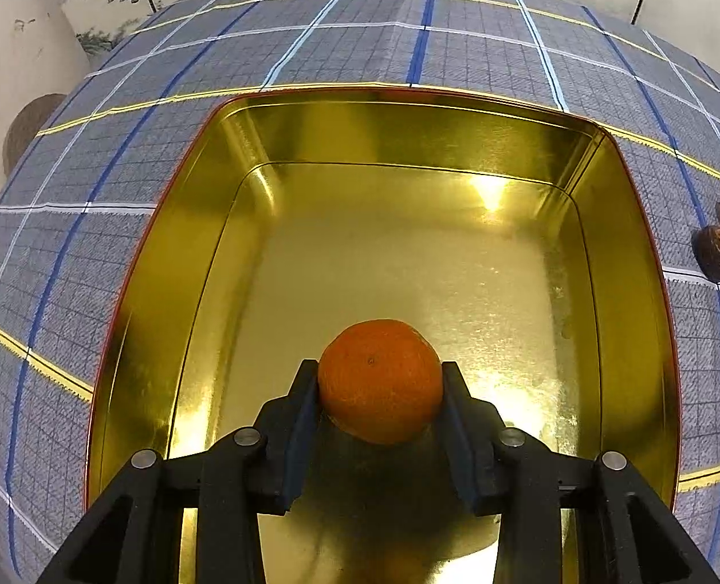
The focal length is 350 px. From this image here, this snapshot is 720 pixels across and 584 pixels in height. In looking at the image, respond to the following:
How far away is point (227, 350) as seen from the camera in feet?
0.454

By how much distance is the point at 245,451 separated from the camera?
0.239 feet

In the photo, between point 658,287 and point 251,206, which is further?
point 251,206

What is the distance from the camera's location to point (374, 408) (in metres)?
0.096

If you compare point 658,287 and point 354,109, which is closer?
point 658,287

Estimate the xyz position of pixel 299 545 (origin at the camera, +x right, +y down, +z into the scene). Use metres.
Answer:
(-0.024, 0.096, 0.106)

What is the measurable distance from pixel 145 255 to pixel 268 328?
0.058 m

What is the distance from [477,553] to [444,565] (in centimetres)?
1.3

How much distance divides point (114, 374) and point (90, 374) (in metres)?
0.077

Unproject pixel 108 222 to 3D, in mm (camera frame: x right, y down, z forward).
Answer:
(-159, -42, 177)

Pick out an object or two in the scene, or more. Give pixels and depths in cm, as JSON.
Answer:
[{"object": "gold tin", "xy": [634, 258], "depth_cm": 9.9}, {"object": "small orange mandarin", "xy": [380, 380], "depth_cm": 9.7}]

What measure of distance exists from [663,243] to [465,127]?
5.17 inches

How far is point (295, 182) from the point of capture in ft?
0.549

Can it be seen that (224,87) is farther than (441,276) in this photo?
Yes

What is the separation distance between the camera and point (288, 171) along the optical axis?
16.9cm

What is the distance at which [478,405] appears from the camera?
90mm

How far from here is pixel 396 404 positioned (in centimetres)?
9.5

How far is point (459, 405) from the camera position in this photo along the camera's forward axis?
90mm
